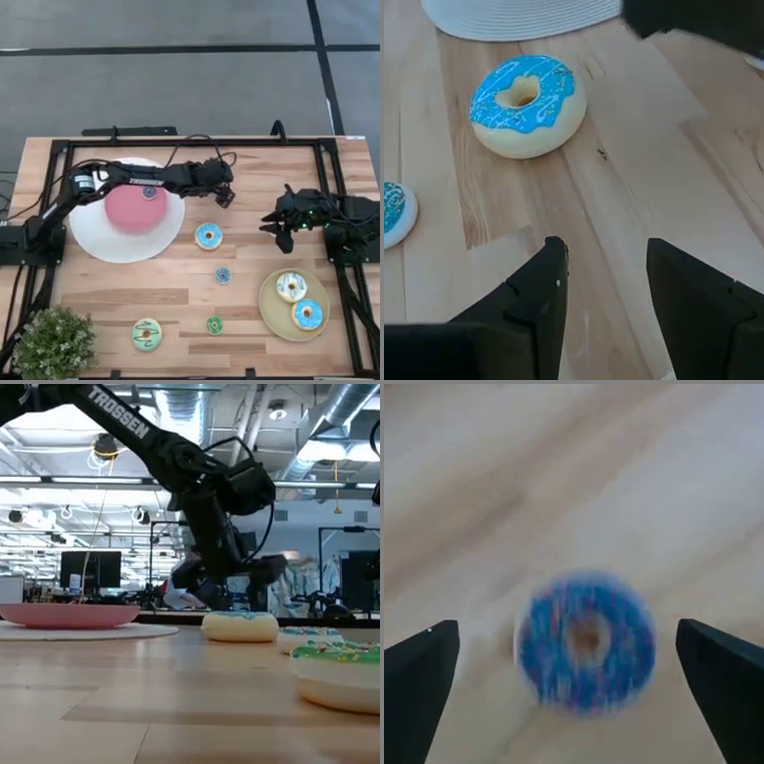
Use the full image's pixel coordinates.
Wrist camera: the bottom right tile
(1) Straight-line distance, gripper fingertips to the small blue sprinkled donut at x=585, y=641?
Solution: It measures 1.3 cm.
